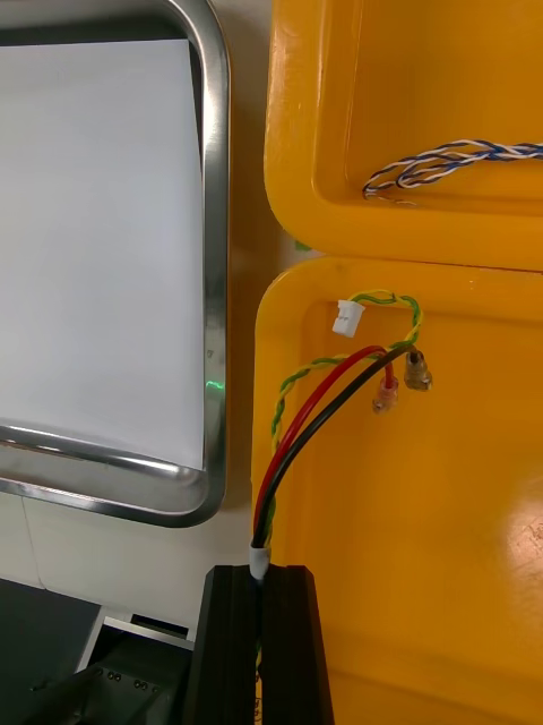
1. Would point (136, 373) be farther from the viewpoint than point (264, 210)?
yes
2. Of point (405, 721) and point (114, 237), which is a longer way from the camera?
The more distant is point (405, 721).
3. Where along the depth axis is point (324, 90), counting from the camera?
13 centimetres, roughly.
